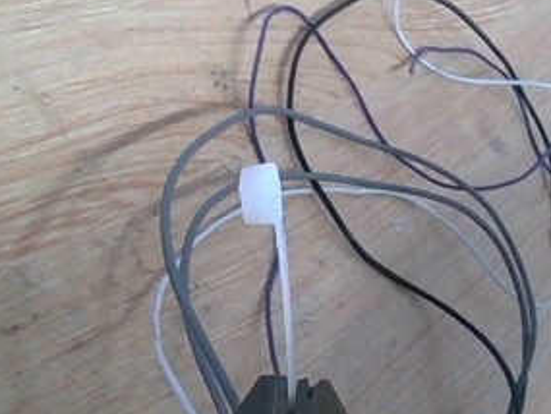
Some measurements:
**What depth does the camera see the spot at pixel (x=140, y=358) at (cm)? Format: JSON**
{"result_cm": 21.2}

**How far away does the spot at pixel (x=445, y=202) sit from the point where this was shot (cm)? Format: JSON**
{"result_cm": 33.2}

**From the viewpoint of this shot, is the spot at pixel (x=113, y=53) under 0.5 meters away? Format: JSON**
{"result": true}

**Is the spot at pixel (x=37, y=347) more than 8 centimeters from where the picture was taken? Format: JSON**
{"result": true}

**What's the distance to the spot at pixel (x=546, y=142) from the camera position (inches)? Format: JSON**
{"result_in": 16.0}

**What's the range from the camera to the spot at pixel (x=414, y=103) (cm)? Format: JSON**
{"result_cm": 34.9}

